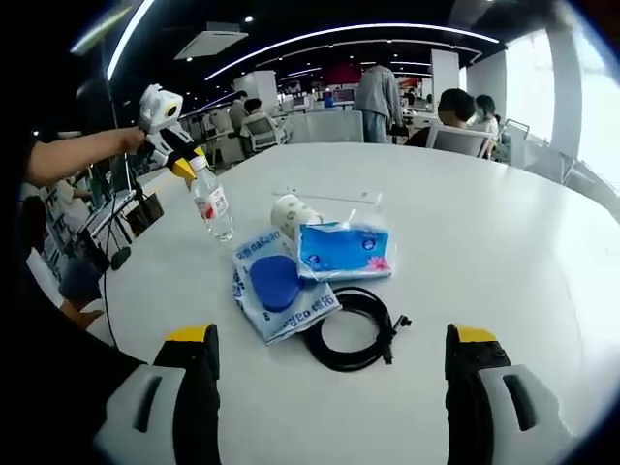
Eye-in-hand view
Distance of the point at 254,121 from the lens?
The point at 254,121 has a depth from the camera of 286.3 centimetres.
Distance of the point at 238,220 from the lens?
The point at 238,220 has a depth from the camera of 51.2 centimetres.
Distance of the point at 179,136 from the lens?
The point at 179,136 has a depth from the camera of 28.3 centimetres.
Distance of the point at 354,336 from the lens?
The point at 354,336 has a depth from the camera of 24.6 centimetres.
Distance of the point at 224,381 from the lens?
The point at 224,381 has a depth from the camera of 19.8 centimetres.
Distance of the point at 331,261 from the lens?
The point at 331,261 has a depth from the camera of 30.5 centimetres.
